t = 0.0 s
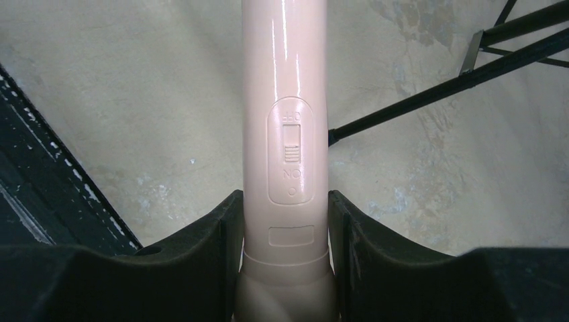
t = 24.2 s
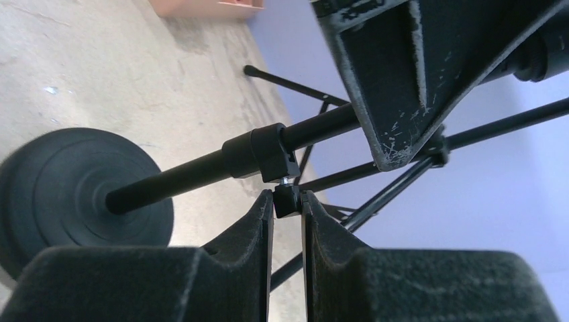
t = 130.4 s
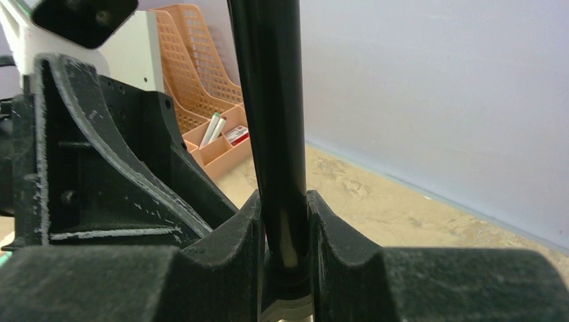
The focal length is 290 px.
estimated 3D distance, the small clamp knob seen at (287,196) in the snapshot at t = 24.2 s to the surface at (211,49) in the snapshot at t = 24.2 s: 36 centimetres
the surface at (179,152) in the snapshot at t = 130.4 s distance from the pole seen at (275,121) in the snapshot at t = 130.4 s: 12 centimetres
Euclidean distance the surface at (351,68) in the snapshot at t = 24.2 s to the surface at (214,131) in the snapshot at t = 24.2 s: 29 centimetres
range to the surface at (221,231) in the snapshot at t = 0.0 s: 10 centimetres
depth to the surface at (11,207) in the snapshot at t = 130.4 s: 14 centimetres
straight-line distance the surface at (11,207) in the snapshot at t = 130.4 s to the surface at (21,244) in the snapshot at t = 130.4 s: 4 centimetres
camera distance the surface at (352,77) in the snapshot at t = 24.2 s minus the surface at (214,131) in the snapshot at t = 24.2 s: -27 centimetres
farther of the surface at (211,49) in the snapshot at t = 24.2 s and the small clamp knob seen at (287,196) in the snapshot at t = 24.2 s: the surface at (211,49) in the snapshot at t = 24.2 s
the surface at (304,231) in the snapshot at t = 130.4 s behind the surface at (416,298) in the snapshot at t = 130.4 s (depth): 8 centimetres
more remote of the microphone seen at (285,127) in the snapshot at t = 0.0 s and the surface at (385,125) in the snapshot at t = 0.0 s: the surface at (385,125) in the snapshot at t = 0.0 s
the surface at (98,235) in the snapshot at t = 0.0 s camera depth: 30 centimetres
